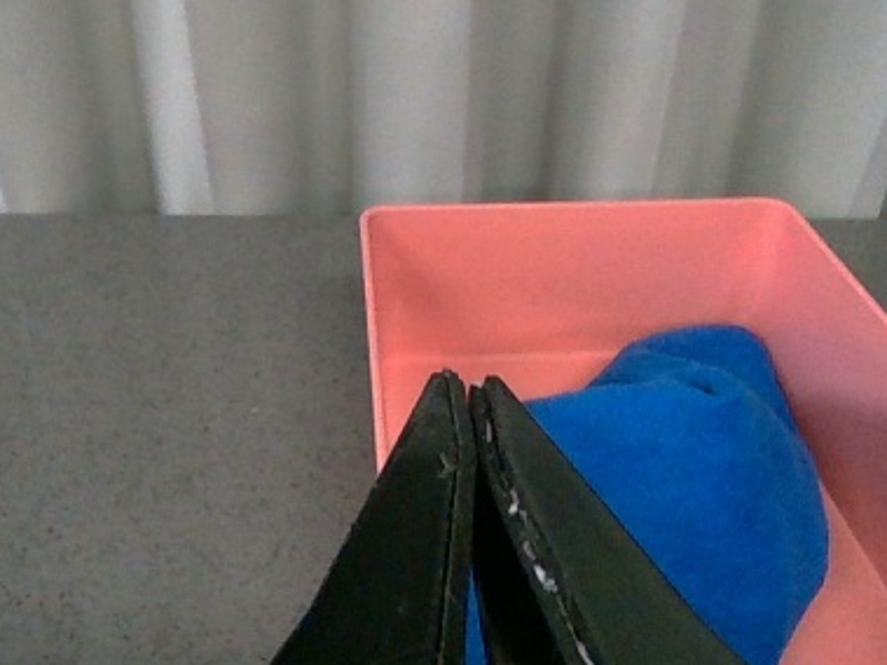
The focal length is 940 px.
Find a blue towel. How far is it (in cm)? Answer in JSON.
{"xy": [686, 441], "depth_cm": 35.8}
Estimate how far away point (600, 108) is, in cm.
65.7
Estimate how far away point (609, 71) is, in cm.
64.1
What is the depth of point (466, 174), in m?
0.68
